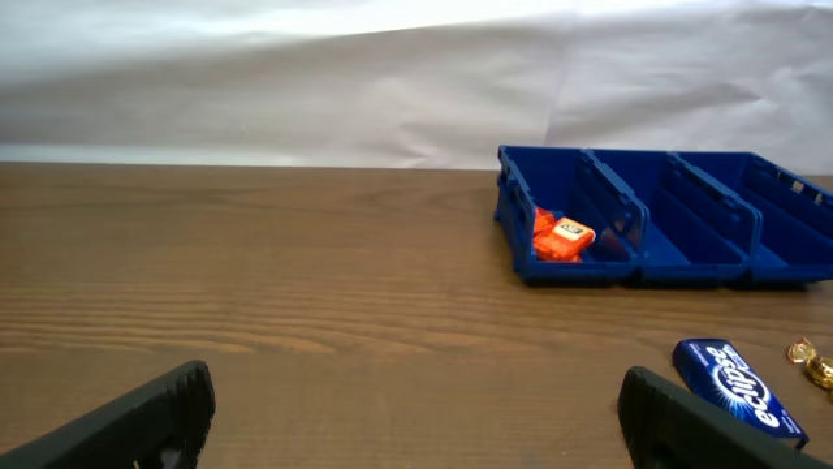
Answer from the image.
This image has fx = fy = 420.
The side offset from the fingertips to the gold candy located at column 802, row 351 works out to 29.6 centimeters to the right.
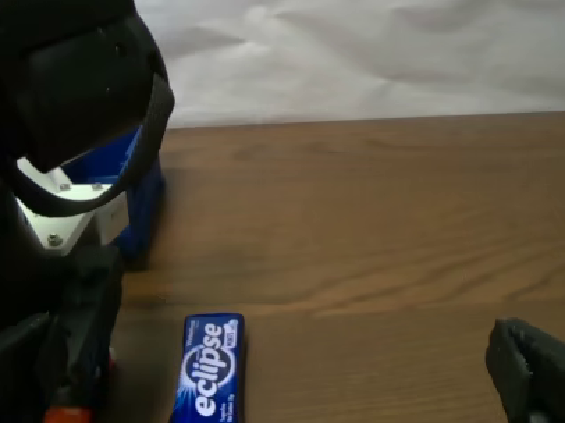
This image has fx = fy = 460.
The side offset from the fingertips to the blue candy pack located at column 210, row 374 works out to 4.2 centimeters to the left.
